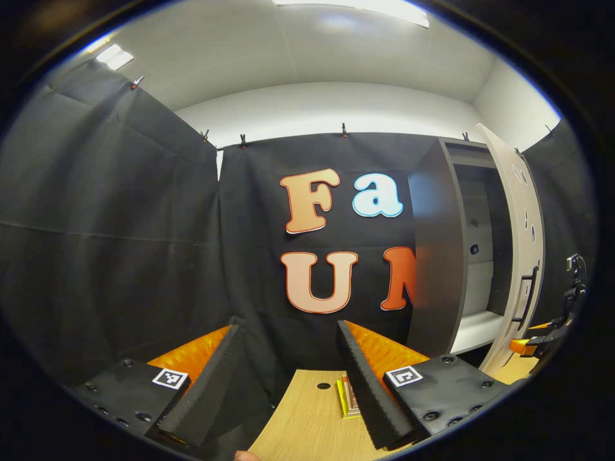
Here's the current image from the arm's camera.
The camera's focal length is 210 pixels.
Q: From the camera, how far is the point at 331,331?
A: ~80.1 centimetres
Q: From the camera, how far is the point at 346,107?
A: ~158.1 centimetres
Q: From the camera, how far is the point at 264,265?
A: ~92.1 centimetres
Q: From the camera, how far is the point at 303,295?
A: ~84.8 centimetres
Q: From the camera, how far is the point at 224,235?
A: ~89.4 centimetres
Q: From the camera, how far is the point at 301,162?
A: ~98.4 centimetres
